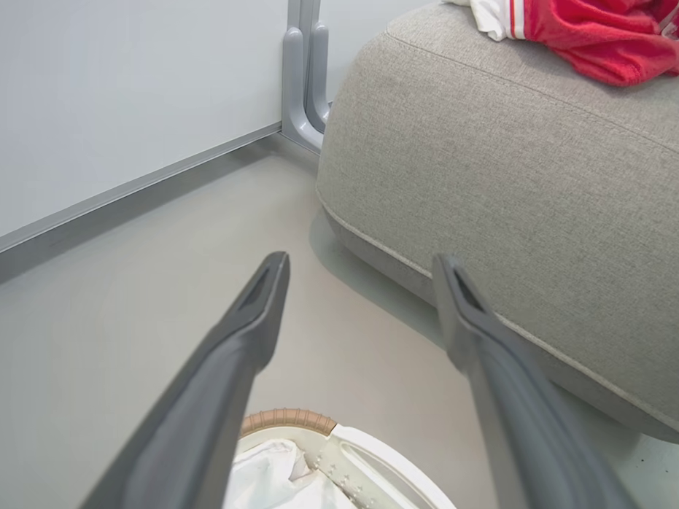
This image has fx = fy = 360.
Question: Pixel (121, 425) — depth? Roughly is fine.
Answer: About 36 cm.

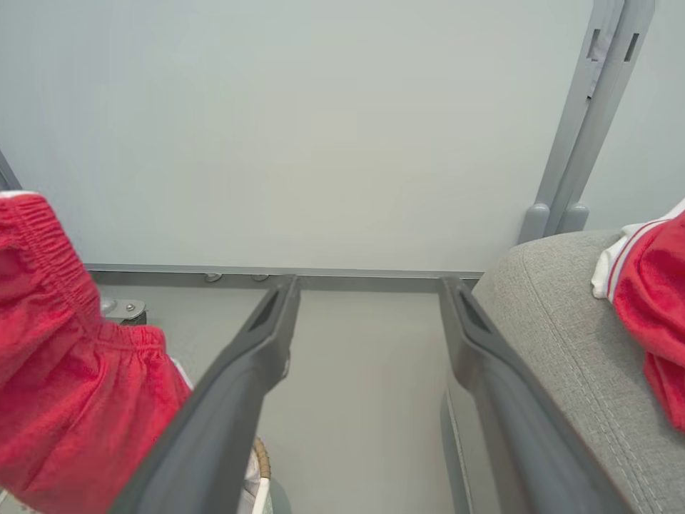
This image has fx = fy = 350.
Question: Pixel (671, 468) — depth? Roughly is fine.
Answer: About 17 cm.

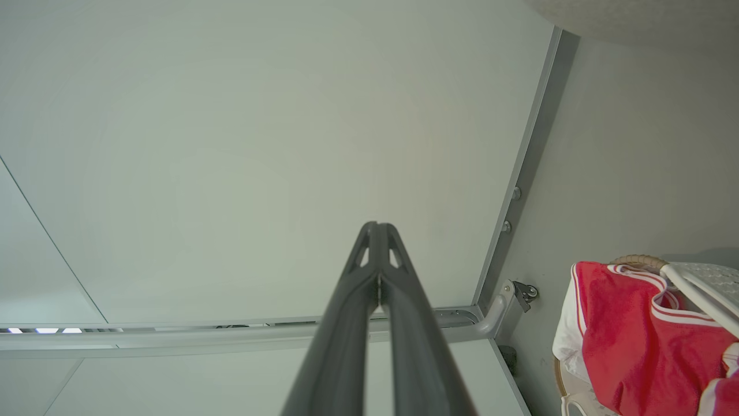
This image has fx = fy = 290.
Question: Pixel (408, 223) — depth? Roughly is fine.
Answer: About 77 cm.

